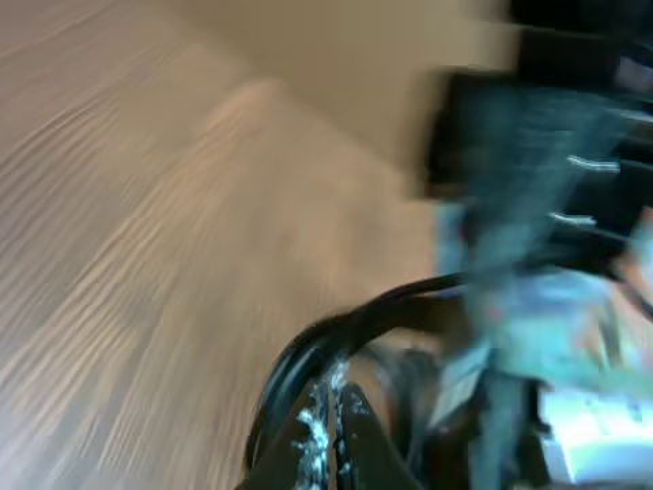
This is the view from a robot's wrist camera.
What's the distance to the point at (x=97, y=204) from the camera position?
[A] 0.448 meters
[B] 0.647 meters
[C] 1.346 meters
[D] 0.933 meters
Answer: A
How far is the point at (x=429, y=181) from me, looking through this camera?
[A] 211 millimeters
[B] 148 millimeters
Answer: A
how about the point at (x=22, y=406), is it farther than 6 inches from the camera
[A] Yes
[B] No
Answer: A
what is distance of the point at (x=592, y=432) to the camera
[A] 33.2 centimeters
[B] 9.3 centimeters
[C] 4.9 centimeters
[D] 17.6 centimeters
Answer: A
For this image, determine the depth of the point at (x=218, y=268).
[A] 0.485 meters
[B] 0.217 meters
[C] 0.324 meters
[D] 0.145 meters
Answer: A
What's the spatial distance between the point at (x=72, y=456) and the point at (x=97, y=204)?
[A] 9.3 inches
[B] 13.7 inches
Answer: A
